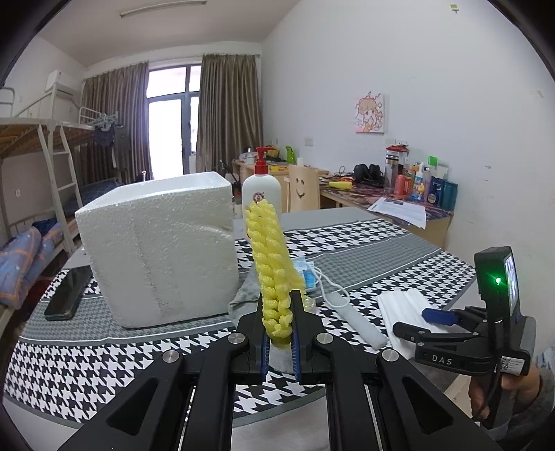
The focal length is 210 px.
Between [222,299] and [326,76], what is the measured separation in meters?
2.12

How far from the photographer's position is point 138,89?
2.27 meters

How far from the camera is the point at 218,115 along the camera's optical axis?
9.817 ft

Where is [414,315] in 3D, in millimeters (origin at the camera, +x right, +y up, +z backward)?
(190, -103, -242)

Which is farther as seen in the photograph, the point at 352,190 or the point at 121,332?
the point at 352,190

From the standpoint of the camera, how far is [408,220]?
2.065ft

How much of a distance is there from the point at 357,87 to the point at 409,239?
4.691ft

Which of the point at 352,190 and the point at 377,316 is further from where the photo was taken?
the point at 352,190

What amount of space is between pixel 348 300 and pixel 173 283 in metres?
0.23

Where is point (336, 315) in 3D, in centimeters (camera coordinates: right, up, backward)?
(7.5, -9.6, -26.1)

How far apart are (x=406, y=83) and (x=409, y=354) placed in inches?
56.45

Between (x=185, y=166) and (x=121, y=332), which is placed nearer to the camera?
(x=121, y=332)

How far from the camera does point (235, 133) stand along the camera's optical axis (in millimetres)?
3245

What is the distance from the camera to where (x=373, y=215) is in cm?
65.7

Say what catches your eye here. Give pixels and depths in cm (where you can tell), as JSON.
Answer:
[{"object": "white foam box", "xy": [156, 250], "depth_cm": 19.2}, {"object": "yellow foam net", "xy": [271, 257]}]

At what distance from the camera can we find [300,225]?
1.797 ft

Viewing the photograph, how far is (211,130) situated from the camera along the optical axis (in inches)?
120.43

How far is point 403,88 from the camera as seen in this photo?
2.929 ft
